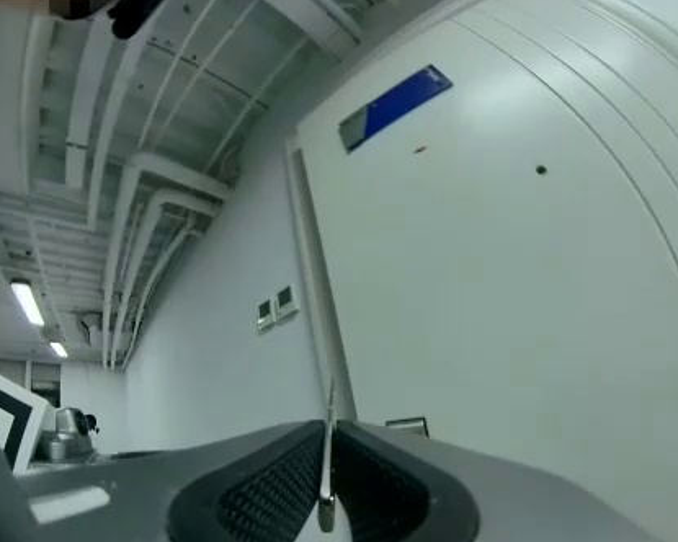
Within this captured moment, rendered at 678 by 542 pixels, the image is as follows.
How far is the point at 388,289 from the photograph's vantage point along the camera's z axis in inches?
16.71

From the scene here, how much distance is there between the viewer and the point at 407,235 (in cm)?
42.6

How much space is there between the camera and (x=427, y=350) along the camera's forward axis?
35.6 centimetres

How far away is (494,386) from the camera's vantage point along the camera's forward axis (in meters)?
0.282

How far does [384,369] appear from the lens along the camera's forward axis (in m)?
0.389

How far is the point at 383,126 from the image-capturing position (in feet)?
1.708

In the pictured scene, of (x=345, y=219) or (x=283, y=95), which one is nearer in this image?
(x=345, y=219)

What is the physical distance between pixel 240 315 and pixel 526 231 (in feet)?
2.774

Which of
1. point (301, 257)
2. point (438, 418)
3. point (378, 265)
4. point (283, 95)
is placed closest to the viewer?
point (438, 418)

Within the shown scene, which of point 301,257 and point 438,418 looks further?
point 301,257

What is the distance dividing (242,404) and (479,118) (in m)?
1.003

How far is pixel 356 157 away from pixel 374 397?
504mm

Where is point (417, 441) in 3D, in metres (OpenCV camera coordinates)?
(0.029, 0.061, 0.074)

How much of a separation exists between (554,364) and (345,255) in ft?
1.305

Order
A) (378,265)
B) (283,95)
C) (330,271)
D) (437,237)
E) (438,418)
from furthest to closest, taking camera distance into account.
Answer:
(283,95), (330,271), (378,265), (437,237), (438,418)

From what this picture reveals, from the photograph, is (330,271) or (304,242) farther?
(304,242)

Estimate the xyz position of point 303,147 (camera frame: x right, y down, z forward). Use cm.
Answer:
(-10.3, -36.4, 69.3)

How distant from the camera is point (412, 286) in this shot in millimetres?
399

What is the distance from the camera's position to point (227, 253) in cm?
101.3

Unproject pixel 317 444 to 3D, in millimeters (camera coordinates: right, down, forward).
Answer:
(-9, 73, 87)

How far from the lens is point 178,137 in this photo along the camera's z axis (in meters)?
1.086

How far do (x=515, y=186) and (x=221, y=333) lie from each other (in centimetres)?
102.1

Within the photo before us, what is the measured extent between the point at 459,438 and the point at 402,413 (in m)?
0.097
